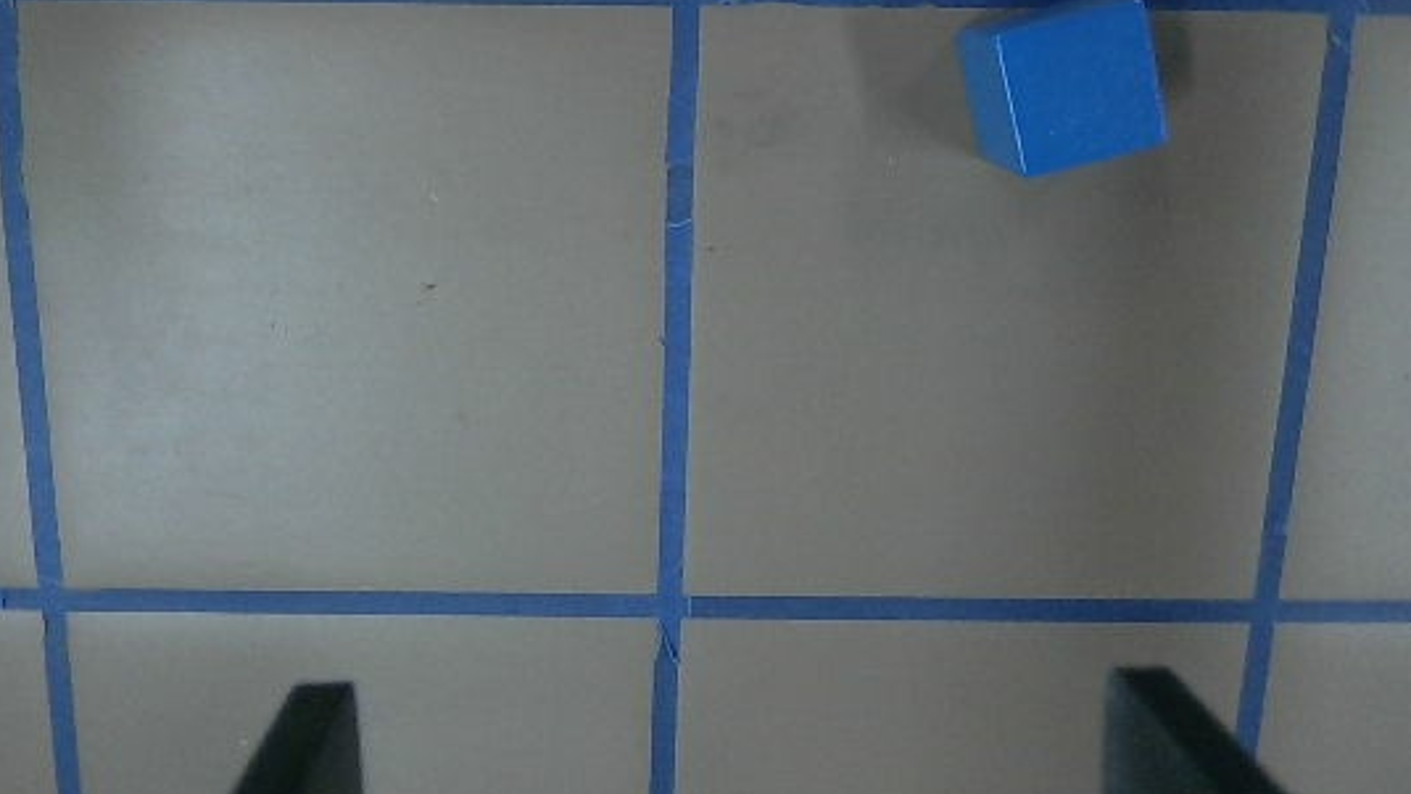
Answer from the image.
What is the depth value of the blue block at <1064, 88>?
around 40 centimetres
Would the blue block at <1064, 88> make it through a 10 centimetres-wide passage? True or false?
true
